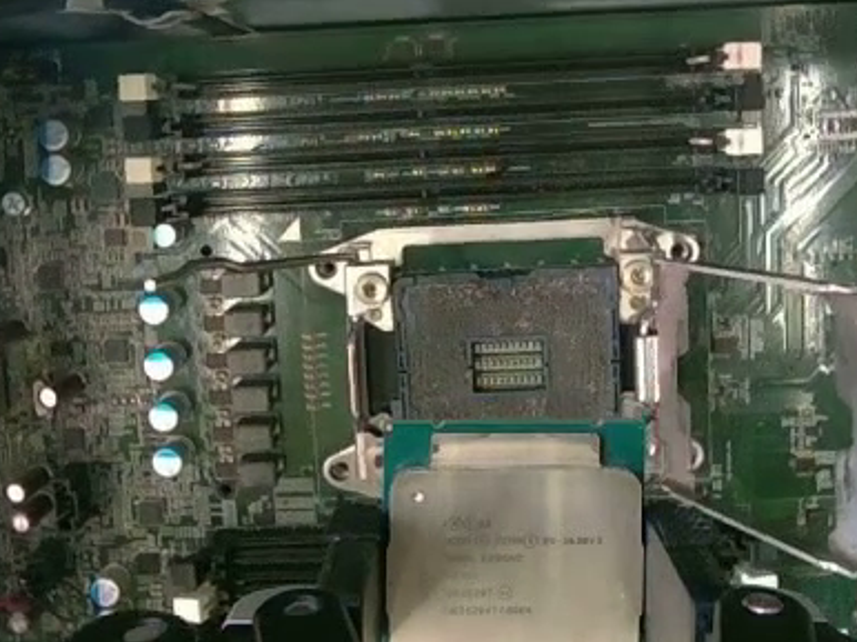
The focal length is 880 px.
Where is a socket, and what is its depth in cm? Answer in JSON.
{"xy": [509, 356], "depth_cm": 23.5}
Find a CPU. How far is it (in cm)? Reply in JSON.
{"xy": [513, 576], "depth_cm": 14.7}
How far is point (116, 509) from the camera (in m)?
0.244
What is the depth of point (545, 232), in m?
0.233
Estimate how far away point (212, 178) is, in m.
0.231
